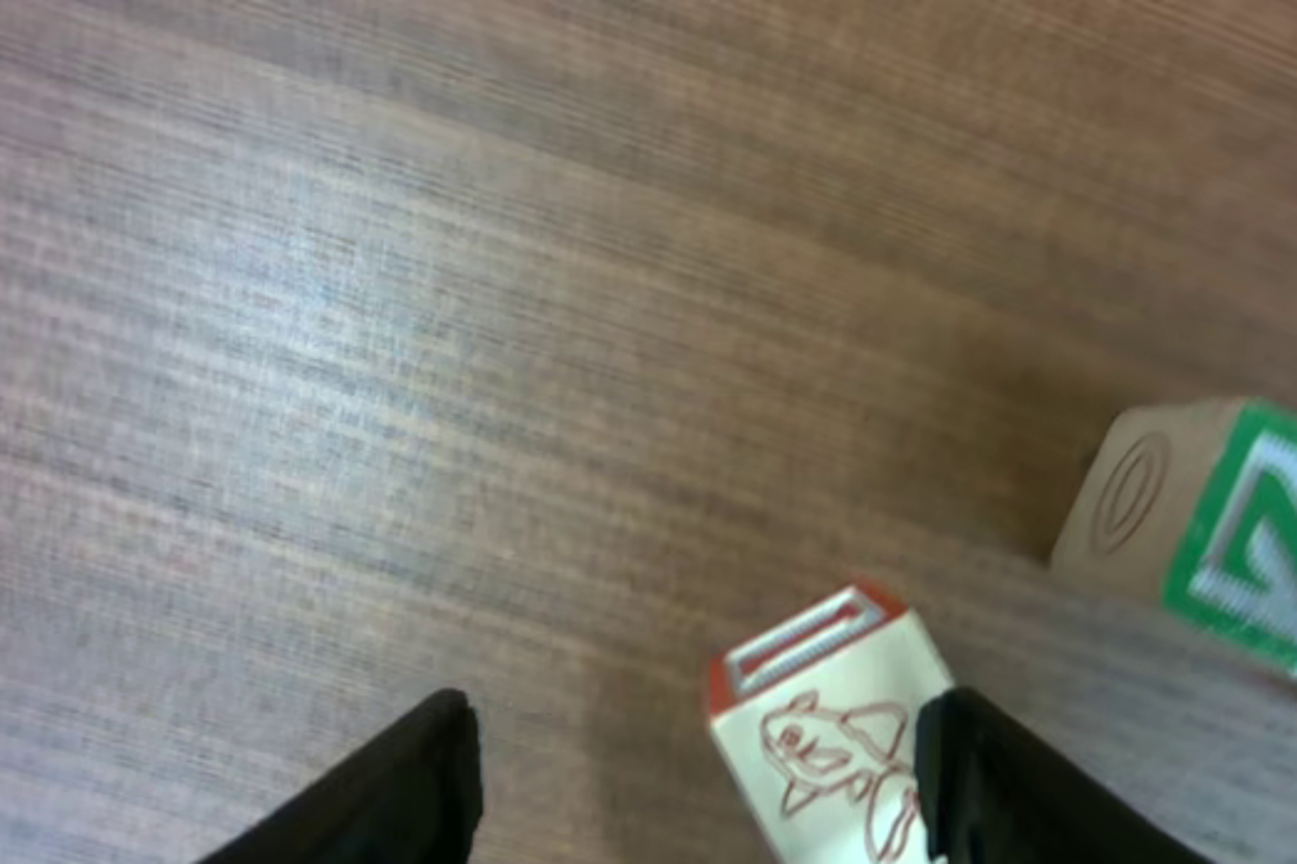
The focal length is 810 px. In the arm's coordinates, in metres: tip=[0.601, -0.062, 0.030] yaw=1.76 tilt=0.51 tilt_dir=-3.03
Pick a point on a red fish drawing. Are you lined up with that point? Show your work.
Red fish drawing: pixel (827, 746)
Going straight down, the gripper lands at: (700, 694)
Error right in the image ≈ 0.017 m
Error up in the image ≈ -0.004 m
Image right, in the arm's axes = (cos(yaw), sin(yaw)) = (cos(1.76), sin(1.76)) = (-0.188, 0.982)
Image up, in the arm's axes = (-sin(yaw), cos(yaw)) = (-0.982, -0.188)
Move = error right × image right + error up × image up = 0.017 × (-0.188, 0.982) + (-0.004) × (-0.982, -0.188) = (0.001, 0.017) m
Target = tip + move = (0.601, -0.062) + (0.001, 0.017) = (0.602, -0.045) m
Length of the move = √(0.001² + 0.017²) = 0.017 m
Lined up (within 0.02 m)? 0.017 < 0.02, so yes
